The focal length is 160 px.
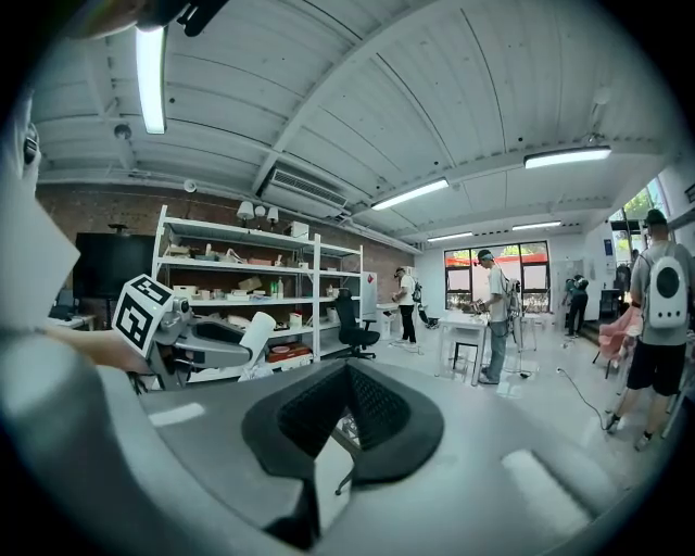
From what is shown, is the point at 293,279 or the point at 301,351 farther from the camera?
the point at 293,279

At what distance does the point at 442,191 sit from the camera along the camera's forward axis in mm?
2445

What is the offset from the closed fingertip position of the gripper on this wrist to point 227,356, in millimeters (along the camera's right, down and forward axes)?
(-147, 48, 63)

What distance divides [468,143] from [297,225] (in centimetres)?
246.0

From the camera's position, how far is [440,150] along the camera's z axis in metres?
1.564

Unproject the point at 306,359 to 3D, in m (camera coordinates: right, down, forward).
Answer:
(-0.579, 1.147, 2.119)

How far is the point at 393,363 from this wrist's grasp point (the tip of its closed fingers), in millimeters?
2719

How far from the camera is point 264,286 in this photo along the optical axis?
7.796ft

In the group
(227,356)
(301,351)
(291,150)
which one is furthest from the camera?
(301,351)

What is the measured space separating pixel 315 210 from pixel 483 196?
10.194ft

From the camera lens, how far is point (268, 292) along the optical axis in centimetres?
237.3

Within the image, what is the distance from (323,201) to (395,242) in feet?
8.555

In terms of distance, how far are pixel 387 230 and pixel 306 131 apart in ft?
11.761

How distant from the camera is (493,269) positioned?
1.554 metres

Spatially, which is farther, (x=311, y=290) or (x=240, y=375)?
(x=311, y=290)

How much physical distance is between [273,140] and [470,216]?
3.997 m

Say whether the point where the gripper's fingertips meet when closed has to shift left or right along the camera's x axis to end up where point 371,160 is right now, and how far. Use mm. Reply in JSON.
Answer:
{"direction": "right", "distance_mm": 324}

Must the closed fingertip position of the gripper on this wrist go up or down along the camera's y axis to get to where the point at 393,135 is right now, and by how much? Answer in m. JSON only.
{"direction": "up", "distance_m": 1.654}

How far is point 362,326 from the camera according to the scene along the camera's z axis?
3024 mm

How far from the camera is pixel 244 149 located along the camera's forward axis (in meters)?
1.505

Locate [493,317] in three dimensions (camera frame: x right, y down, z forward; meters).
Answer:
(1.717, 0.466, 1.532)

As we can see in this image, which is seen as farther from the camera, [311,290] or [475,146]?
[311,290]

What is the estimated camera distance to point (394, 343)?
3.245 meters

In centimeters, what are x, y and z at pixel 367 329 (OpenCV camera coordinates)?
(32.1, 84.9, 262.0)

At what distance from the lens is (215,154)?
1.462 meters

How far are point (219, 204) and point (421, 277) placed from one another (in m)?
6.294

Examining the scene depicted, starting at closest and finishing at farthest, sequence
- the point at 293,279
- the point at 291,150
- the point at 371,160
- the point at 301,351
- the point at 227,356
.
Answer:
the point at 227,356
the point at 291,150
the point at 371,160
the point at 301,351
the point at 293,279
